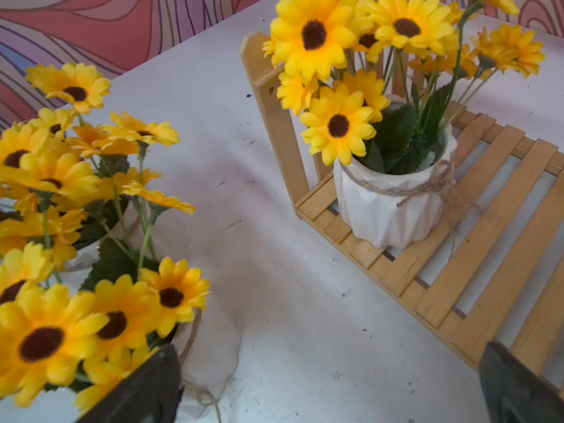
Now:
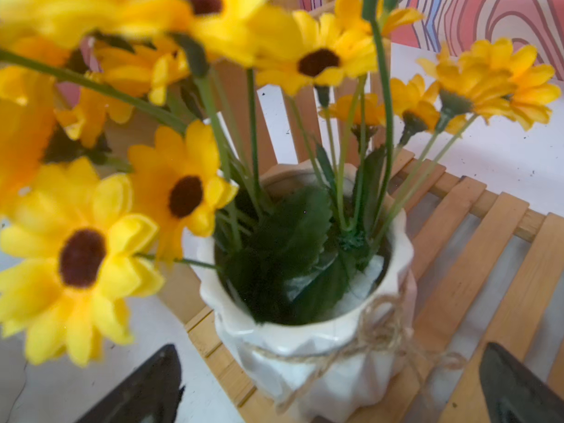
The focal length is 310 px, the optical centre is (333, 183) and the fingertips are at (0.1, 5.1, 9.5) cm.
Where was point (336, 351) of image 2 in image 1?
[418, 188]
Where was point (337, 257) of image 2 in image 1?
[413, 148]
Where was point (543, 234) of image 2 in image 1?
[531, 152]
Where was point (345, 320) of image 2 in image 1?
[424, 172]
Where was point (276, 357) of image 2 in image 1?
[386, 192]
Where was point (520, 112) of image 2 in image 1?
[522, 67]
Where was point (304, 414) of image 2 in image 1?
[384, 240]
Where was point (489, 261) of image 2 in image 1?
[492, 170]
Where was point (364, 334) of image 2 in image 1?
[433, 180]
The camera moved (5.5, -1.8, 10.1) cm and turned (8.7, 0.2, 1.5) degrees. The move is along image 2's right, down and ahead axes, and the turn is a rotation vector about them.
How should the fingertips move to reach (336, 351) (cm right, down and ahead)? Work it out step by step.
Match in image 1: (418, 188)
Lens distortion: small, but non-square pixels can throw off triangulation
Depth: about 9.7 cm
Right of the camera: about 0.1 cm
Down from the camera: about 4.9 cm
From the fingertips = (right, down, depth) - fingertips = (0.1, 4.9, 9.7) - (0.1, 5.1, 9.5) = (0.0, -0.2, 0.2) cm
Between the fingers? yes
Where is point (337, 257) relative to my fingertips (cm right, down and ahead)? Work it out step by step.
Match in image 1: (413, 148)
Lens distortion: small
With the camera's turn undone = (413, 148) rotated by (-8.7, -0.2, -1.5) degrees = (411, 193)
Disparity in x = 411 - 337 = 74 px
Pixels from centre = 411 - 333 = 78 px
Depth = (focal length * move right - pixels from centre * move ahead) / disparity = (310 * 5.5 - 78 * 10.1) / 74 = (1705 - 787.8) / 74 = 917.2 / 74 = 12.4 cm
Right of the camera: about 0.2 cm
Down from the camera: about 2.7 cm
From the fingertips = (right, down, depth) - fingertips = (0.2, 2.7, 12.4) - (0.1, 5.1, 9.5) = (0.1, -2.4, 2.9) cm
Between the fingers? no
